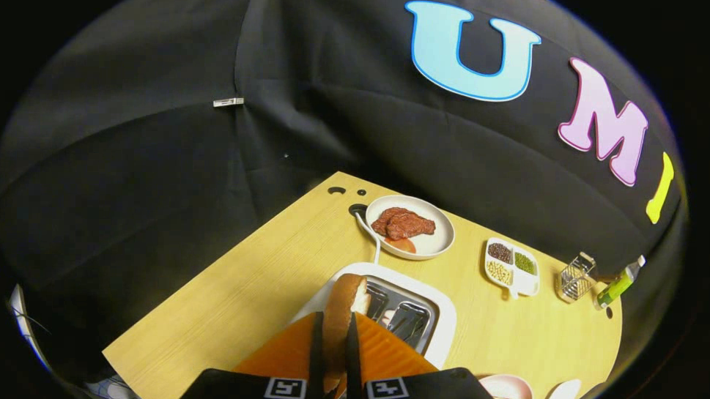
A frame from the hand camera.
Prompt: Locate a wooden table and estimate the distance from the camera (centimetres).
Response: (246, 293), 31.6cm

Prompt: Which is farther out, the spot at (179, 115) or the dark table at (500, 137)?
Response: I can't spot any dark table.

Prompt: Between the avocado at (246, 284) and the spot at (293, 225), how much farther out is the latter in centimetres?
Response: I can't answer that: there isn't an avocado in the photo.

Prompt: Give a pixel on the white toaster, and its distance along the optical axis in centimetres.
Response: (443, 315), 16.5cm

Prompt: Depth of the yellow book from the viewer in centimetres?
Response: I can't see the yellow book here.

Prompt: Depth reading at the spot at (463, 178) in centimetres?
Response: ~58.2cm

